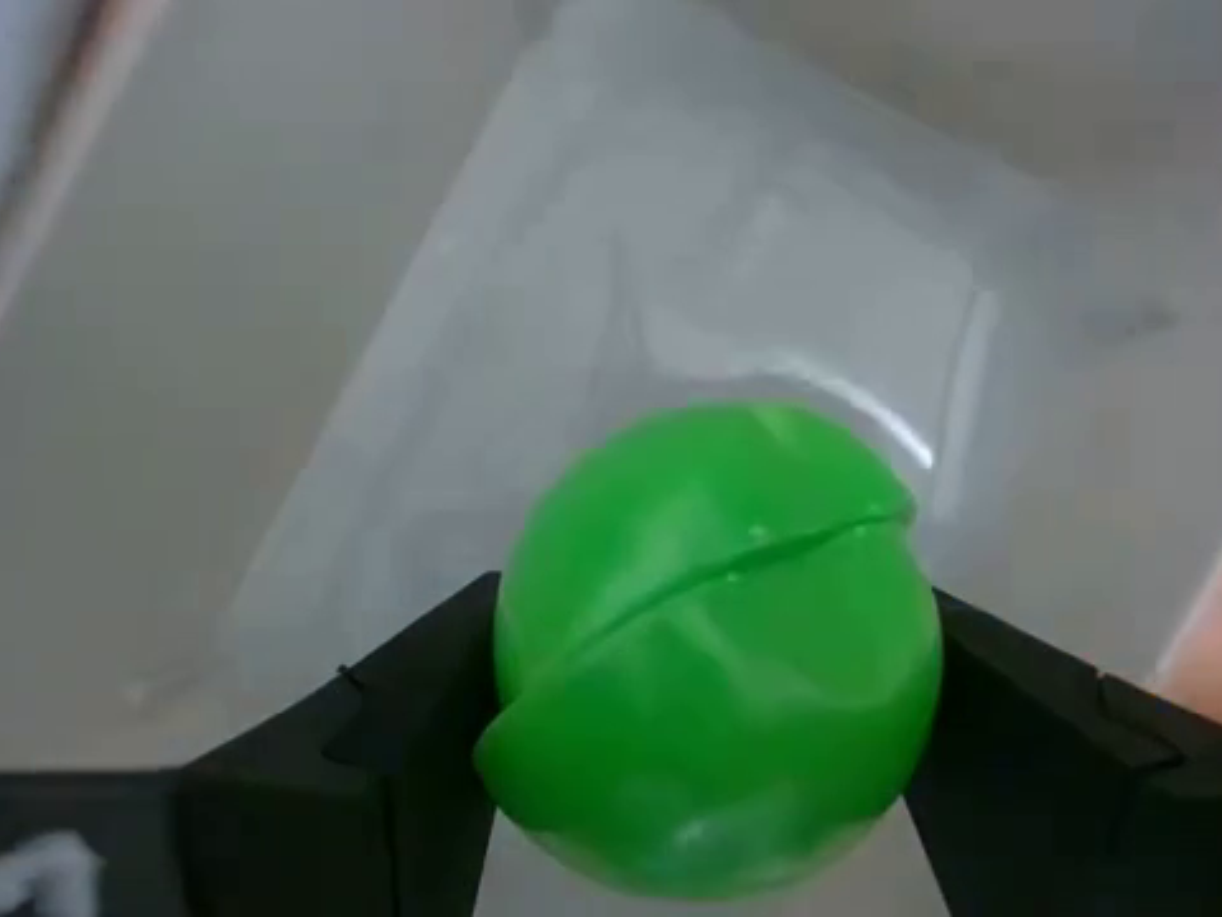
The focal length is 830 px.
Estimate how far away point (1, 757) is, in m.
0.171
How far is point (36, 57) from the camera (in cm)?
15.6
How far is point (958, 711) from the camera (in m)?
0.080
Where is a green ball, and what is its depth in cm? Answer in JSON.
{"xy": [716, 625], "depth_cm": 7.2}
